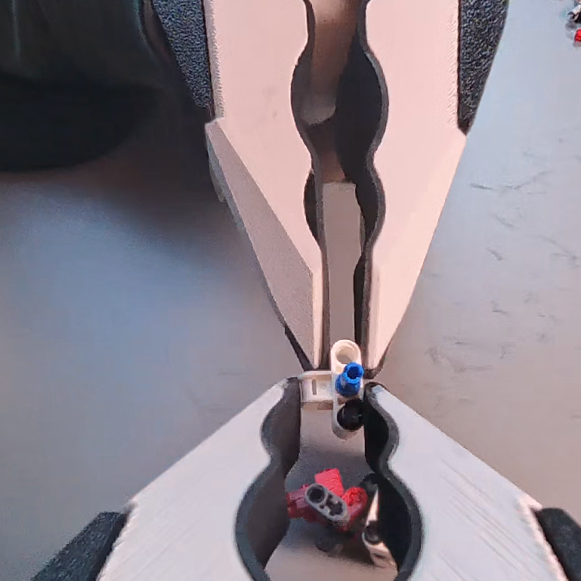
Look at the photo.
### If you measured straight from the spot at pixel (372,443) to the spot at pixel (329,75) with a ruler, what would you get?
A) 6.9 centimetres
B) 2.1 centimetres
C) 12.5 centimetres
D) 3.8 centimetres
C) 12.5 centimetres

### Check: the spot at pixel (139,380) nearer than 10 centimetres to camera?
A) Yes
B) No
B) No

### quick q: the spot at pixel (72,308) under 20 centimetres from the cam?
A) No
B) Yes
A) No

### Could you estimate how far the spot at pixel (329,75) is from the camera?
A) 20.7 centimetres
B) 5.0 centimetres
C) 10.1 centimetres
A) 20.7 centimetres

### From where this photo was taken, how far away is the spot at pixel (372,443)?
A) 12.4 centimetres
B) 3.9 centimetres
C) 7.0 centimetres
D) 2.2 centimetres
A) 12.4 centimetres

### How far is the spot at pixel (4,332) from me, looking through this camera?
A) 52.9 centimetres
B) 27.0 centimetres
B) 27.0 centimetres

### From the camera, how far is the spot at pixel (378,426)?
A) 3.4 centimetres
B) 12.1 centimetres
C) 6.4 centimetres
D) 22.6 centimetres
B) 12.1 centimetres

